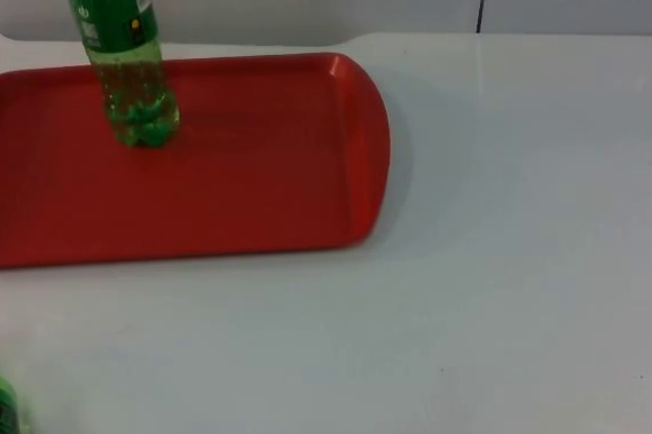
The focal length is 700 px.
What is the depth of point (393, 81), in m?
0.671
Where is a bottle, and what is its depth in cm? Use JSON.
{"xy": [117, 28], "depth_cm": 53.1}
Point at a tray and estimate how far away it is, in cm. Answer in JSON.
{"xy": [275, 165], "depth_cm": 59.7}
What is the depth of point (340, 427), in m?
0.437
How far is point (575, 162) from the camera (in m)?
0.586
